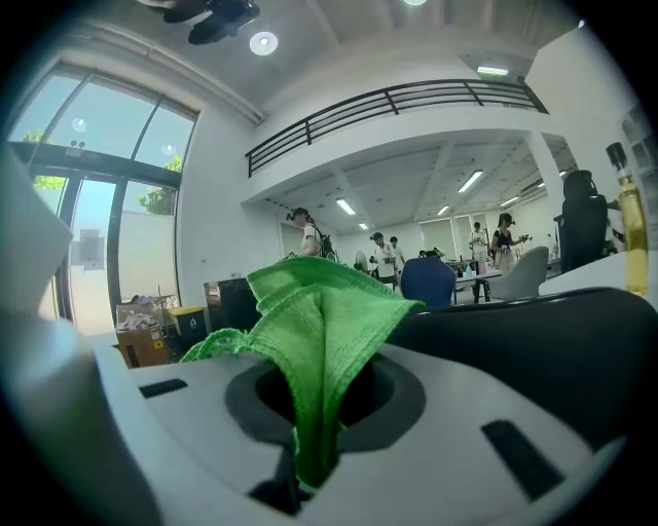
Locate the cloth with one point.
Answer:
(320, 330)

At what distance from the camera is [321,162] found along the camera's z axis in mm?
2055

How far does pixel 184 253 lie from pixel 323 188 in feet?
9.468

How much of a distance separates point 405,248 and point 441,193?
252.6 cm

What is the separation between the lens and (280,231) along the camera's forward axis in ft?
12.491

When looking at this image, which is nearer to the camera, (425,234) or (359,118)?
(359,118)

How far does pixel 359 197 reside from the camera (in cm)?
385.8

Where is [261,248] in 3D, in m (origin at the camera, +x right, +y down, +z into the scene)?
(-1.467, -0.286, 3.245)

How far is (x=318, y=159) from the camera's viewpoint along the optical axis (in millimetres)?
2071

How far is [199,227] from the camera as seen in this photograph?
6.728 ft

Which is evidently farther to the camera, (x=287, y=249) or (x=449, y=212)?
(x=449, y=212)

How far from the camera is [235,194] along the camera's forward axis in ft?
8.814

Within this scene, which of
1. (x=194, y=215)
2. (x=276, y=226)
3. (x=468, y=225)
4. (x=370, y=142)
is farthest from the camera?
(x=468, y=225)

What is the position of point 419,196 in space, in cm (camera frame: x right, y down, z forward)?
(267.8, -188.7, 396.8)

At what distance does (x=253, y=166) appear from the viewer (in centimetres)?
288.6

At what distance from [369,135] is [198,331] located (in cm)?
340.2

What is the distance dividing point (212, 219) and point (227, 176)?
3.232 feet

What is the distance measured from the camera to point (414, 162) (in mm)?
2422
